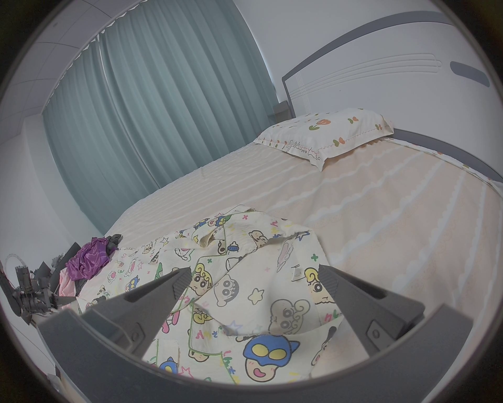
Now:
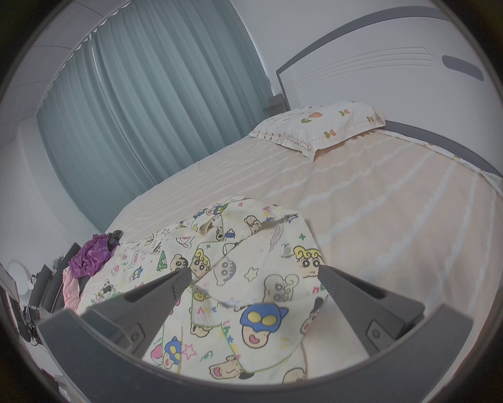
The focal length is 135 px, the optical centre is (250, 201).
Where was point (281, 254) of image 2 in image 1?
[291, 277]
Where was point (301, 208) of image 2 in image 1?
[311, 223]
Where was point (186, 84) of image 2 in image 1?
[192, 89]
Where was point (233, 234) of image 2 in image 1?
[236, 248]
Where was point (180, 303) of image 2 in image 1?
[178, 322]
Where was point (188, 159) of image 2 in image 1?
[192, 164]
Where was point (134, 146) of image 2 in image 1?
[138, 150]
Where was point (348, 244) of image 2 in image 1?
[363, 264]
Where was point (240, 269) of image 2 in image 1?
[244, 289]
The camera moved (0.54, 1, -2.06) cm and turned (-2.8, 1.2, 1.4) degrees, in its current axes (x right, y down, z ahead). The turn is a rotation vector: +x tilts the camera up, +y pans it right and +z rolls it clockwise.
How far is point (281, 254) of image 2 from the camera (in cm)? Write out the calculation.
In image 1: (291, 277)
Lens distortion: too large to triangulate
Estimated depth ≈ 16.4 cm
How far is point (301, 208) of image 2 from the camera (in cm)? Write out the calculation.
In image 1: (311, 223)
Lens distortion: small
Corrected for the turn = (311, 223) rotated by (2.8, -1.2, -1.4) degrees = (308, 215)
Shift in x = 308 - 301 = 7 px, too small to triangulate
Estimated depth ≈ 23.5 cm
